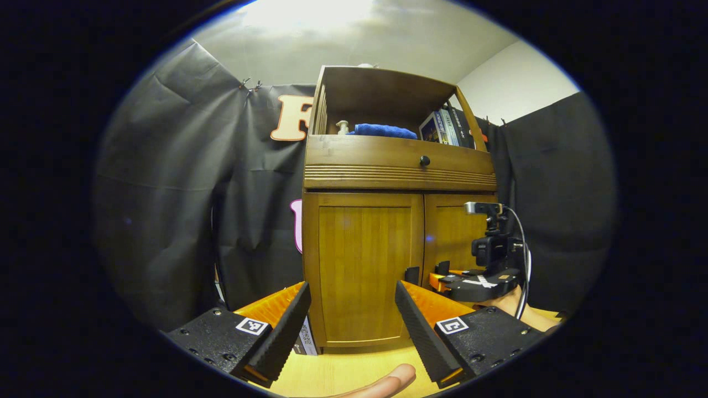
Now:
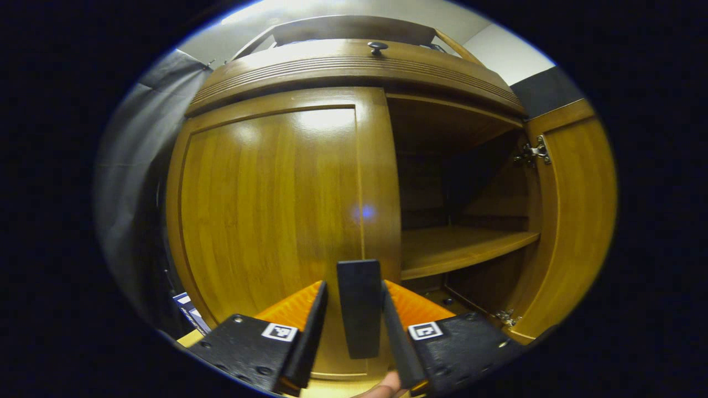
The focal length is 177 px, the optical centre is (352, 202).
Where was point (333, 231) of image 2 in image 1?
[401, 257]
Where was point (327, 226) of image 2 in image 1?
[399, 255]
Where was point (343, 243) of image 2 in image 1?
[403, 261]
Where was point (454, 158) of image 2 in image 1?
hidden
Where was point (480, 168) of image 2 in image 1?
hidden
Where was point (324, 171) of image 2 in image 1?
[399, 235]
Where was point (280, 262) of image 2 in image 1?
[379, 269]
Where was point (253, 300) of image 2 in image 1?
[361, 289]
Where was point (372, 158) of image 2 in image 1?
[416, 230]
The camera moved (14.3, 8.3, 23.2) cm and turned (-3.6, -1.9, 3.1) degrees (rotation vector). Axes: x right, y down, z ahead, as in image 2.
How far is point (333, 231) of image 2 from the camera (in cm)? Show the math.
Match in image 1: (401, 257)
Lens distortion: too large to triangulate
Depth ≈ 13.9 cm
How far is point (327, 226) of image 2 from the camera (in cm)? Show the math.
Match in image 1: (399, 255)
Lens distortion: too large to triangulate
Depth ≈ 13.9 cm
